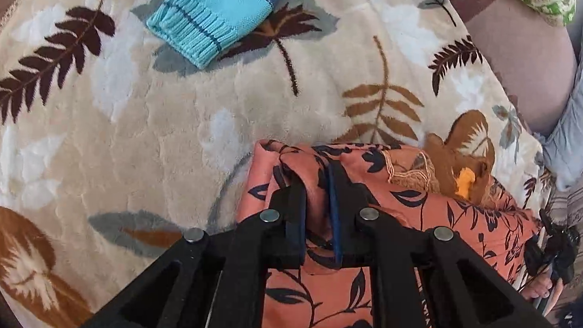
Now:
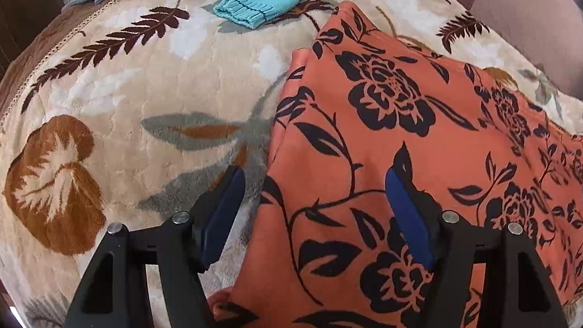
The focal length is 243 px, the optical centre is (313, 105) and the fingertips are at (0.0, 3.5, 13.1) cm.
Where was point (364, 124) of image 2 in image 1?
[325, 268]
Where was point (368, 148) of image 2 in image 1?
[328, 288]
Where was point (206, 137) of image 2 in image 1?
[163, 243]
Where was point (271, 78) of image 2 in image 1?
[227, 168]
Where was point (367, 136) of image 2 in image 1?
[329, 279]
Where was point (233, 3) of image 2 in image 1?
[175, 16]
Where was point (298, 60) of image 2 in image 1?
[261, 168]
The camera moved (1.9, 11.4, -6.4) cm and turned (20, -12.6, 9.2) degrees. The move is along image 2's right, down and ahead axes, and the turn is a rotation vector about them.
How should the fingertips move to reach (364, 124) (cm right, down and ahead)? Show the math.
In image 1: (325, 268)
Lens distortion: too large to triangulate
Estimated depth ~ 14.8 cm
Right of the camera = (x - centre x) * depth / focal length = (364 - 313) * 14.8 / 243 = 3.1 cm
Down from the camera = (y - centre y) * depth / focal length = (124 - 105) * 14.8 / 243 = 1.2 cm
Offset = (right, down, depth) - fingertips = (3.1, 1.2, 14.8) - (0.0, 3.5, 13.1) = (3.1, -2.3, 1.7) cm
Between the fingers? no
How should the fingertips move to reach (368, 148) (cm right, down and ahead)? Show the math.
In image 1: (328, 288)
Lens distortion: too large to triangulate
Estimated depth ~ 14.1 cm
Right of the camera ~ 3.3 cm
Down from the camera ~ 2.6 cm
Offset = (right, down, depth) - fingertips = (3.3, 2.6, 14.1) - (0.0, 3.5, 13.1) = (3.3, -0.9, 1.0) cm
Between the fingers? maybe
